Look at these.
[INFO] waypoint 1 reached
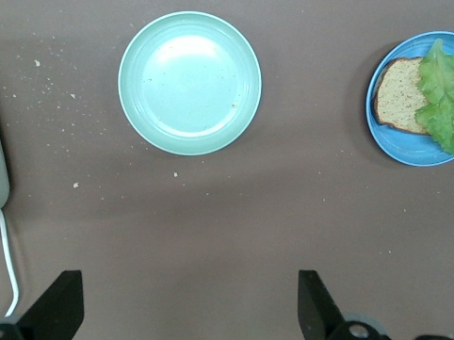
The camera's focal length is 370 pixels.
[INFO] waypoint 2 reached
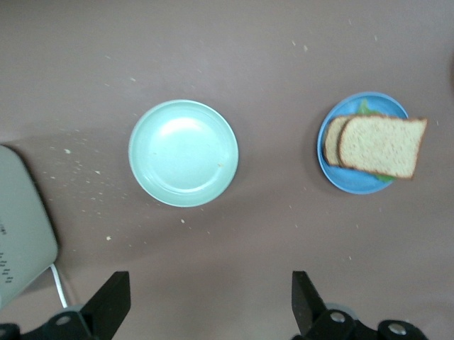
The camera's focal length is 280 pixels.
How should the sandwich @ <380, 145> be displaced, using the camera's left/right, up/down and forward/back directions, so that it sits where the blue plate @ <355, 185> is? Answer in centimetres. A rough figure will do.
2 centimetres left, then 7 centimetres down, then 6 centimetres forward.
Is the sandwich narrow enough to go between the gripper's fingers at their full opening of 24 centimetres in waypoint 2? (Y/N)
Y.
